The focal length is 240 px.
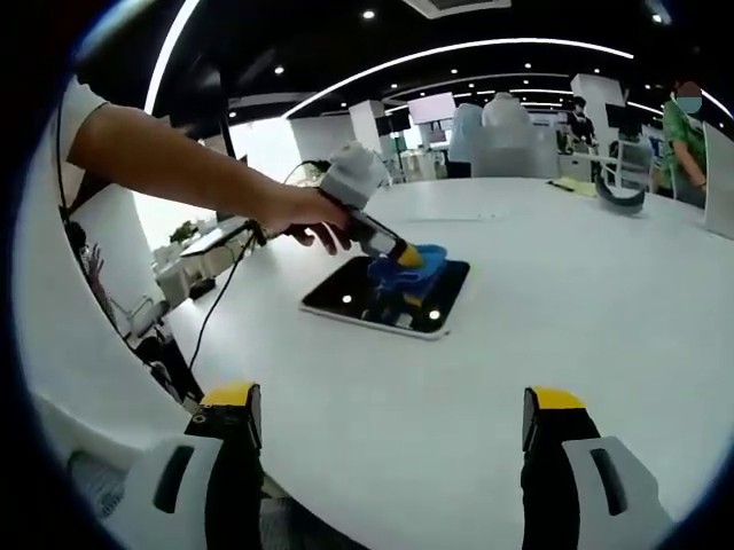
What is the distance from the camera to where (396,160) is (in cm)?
428.7

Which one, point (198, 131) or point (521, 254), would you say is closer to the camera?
point (521, 254)

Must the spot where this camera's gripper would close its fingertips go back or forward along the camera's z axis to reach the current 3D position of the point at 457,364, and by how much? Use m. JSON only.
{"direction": "forward", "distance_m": 0.079}

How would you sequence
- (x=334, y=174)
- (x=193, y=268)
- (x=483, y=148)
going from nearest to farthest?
(x=334, y=174)
(x=483, y=148)
(x=193, y=268)

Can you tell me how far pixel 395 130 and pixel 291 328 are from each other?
4289mm

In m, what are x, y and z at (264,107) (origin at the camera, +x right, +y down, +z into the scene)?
(-2.515, -3.701, 3.742)

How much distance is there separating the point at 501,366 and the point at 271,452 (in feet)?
0.729

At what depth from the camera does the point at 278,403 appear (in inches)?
8.13

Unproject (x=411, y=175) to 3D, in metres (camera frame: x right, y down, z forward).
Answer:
(0.554, -1.949, 4.232)

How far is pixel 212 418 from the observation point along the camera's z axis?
0.211ft

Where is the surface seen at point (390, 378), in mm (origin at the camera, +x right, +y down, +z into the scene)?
(8, 93, 213)

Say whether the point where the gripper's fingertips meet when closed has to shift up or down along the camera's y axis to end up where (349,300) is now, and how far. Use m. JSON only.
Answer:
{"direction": "up", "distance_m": 0.025}

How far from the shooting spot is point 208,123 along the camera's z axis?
110.19 inches

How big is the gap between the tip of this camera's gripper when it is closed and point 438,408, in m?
0.077

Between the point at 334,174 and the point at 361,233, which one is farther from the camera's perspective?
the point at 361,233

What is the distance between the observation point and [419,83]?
4267mm

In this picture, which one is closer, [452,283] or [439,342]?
[439,342]

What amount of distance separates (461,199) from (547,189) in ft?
1.109

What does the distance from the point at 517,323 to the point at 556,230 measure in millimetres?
295

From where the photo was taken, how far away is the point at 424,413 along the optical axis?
17.3cm

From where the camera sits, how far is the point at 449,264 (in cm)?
35.9

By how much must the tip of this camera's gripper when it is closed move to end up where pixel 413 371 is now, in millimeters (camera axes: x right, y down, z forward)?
(18, 31, 86)

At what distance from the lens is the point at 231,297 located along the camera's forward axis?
1.528 feet

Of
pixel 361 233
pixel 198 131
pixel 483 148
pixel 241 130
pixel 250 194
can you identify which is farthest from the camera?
pixel 241 130

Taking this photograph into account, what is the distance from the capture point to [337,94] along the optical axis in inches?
173.55

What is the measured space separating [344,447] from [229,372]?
198mm

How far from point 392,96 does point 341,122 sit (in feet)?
5.075
